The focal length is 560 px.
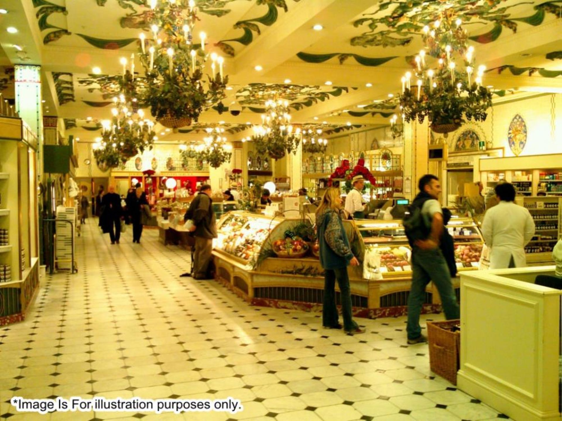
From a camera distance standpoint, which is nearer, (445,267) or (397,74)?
(445,267)

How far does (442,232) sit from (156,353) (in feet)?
9.86

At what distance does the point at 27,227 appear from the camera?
7613mm

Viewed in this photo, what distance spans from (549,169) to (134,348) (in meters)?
12.2

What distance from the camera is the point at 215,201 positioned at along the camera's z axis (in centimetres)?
1389

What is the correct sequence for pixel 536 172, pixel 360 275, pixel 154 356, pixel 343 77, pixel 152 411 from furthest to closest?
1. pixel 536 172
2. pixel 343 77
3. pixel 360 275
4. pixel 154 356
5. pixel 152 411

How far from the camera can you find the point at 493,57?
1034cm

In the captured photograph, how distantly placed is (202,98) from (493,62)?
264 inches

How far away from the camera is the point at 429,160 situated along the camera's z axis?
44.7 feet

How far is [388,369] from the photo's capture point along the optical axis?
4.87 m

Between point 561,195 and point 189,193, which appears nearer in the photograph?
point 561,195

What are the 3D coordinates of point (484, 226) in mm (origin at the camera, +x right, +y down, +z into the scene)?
(2109, 162, 5766)

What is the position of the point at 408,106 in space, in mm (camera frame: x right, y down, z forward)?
(1778, -1447, 7754)

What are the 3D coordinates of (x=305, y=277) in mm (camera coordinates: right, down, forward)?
(317, 858, 7129)

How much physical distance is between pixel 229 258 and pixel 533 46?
629 centimetres

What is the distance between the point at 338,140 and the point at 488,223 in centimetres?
2103

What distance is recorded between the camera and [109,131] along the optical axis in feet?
51.5

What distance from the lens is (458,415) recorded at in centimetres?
389

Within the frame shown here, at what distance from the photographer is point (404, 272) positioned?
6711 millimetres

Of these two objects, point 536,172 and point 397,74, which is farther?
point 536,172

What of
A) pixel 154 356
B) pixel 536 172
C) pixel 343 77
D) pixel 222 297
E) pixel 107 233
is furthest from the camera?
pixel 107 233

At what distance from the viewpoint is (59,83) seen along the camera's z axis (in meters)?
13.9

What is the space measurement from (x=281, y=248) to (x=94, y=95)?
10.8 m
